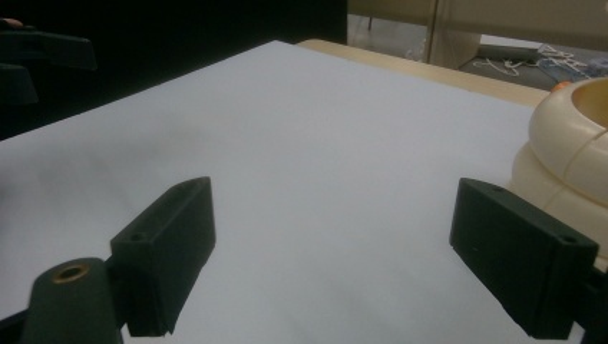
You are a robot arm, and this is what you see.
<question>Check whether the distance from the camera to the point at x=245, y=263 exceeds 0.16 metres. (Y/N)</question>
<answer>Y</answer>
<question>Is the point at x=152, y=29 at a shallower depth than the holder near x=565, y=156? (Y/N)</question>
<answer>N</answer>
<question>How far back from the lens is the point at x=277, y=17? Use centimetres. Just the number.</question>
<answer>109.1</answer>
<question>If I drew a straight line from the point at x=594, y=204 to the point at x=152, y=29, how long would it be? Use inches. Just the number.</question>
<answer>35.8</answer>
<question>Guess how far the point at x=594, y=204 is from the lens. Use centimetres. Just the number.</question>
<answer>15.2</answer>
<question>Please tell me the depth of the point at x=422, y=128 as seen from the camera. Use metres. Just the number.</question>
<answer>0.335</answer>
